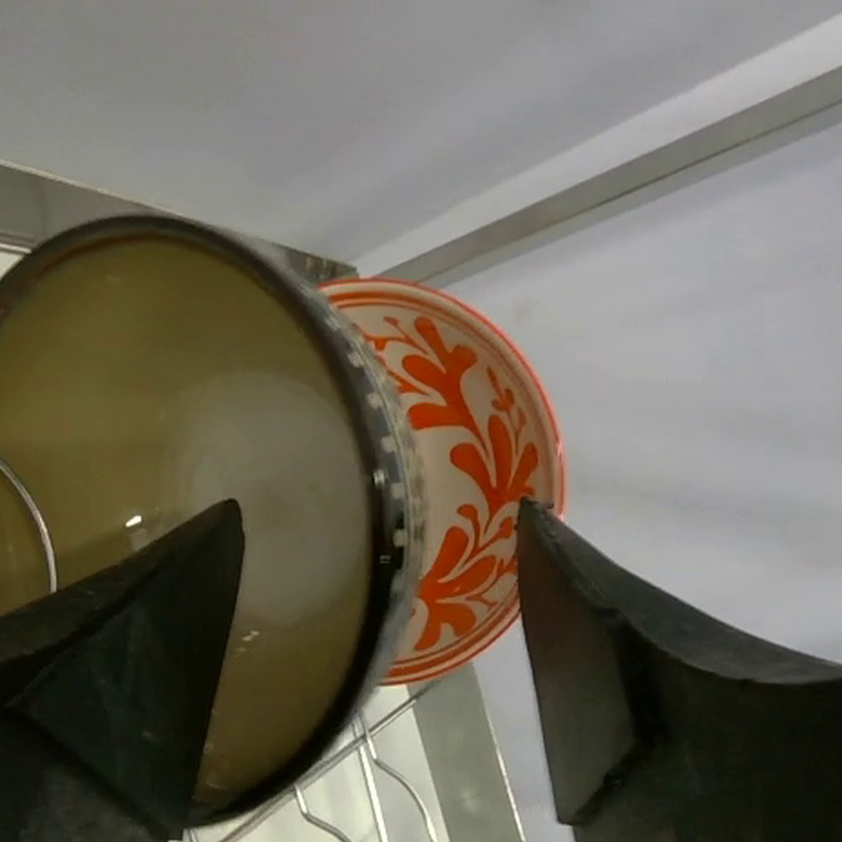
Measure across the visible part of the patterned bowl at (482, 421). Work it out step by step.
Actual span ≈ 10.1 cm
Edges: (431, 291), (485, 647)
Apparent span = √((485 - 431)² + (647 - 291)²) = 360 px
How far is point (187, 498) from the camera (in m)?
0.155
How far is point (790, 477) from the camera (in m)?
0.304
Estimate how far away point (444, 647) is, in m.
0.203
